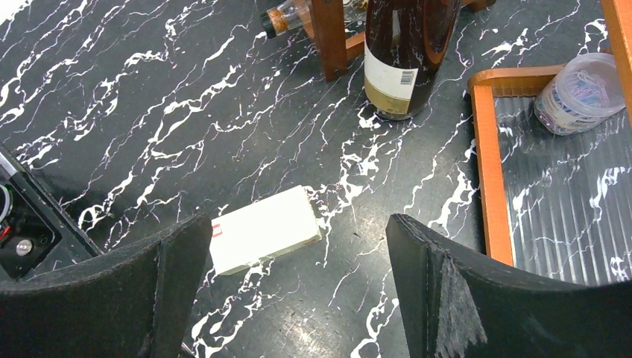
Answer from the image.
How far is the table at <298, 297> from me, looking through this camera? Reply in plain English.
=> The camera is separated from the table at <298, 297> by 33.6 centimetres.
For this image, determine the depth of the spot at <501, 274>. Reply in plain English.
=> The spot at <501, 274> sits 7.7 centimetres from the camera.
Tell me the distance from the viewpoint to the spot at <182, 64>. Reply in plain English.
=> The distance between the lens and the spot at <182, 64> is 43.9 centimetres.
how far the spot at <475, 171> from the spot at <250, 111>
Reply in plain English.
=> Measured point to point, the spot at <475, 171> and the spot at <250, 111> are 27.3 centimetres apart.
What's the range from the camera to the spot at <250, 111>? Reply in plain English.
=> The camera sees the spot at <250, 111> at a depth of 40.5 centimetres.
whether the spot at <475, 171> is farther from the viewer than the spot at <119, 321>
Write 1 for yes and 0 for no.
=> 1
